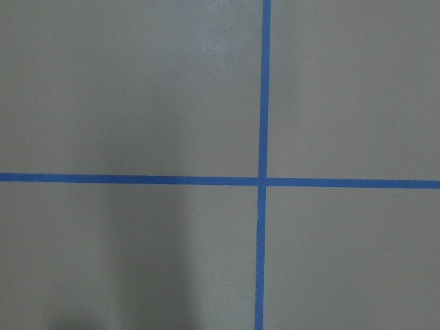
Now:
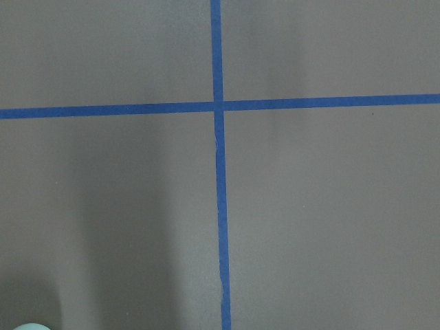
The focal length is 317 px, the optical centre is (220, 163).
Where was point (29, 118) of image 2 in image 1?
[98, 183]
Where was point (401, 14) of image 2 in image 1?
[420, 111]
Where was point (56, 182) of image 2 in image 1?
[117, 239]
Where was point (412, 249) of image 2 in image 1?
[428, 317]
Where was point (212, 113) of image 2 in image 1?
[256, 187]
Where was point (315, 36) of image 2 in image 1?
[346, 127]
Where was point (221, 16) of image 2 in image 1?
[268, 106]
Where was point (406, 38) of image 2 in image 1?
[425, 132]
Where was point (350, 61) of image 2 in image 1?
[376, 149]
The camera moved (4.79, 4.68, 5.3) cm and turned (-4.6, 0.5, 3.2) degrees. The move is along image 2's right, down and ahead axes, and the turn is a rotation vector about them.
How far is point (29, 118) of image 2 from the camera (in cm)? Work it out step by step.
Match in image 1: (98, 183)
Lens distortion: small
Without the rotation = (98, 183) rotated by (4.6, -0.5, -3.2) degrees = (96, 164)
Disparity in x = 96 − 29 = 67 px
Pixels from centre = 96 − 220 = -124 px
Depth = (focal length × move right − pixels from centre × move ahead) / disparity = (317 × 4.79 − (-124) × 5.3) / 67 = (1518.43 − (-657.2)) / 67 = 2175.63 / 67 = 32.5 cm
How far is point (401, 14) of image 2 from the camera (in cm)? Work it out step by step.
Match in image 1: (420, 111)
Lens distortion: small
Without the rotation = (420, 111) rotated by (4.6, -0.5, -3.2) degrees = (416, 74)
Disparity in y = 74 − 14 = 60 px
Pixels from centre = 74 − 163 = -89 px
Depth = (focal length × move down − pixels from centre × move ahead) / disparity = (317 × 4.68 − (-89) × 5.3) / 60 = (1483.56 − (-471.7)) / 60 = 1955.26 / 60 = 32.6 cm
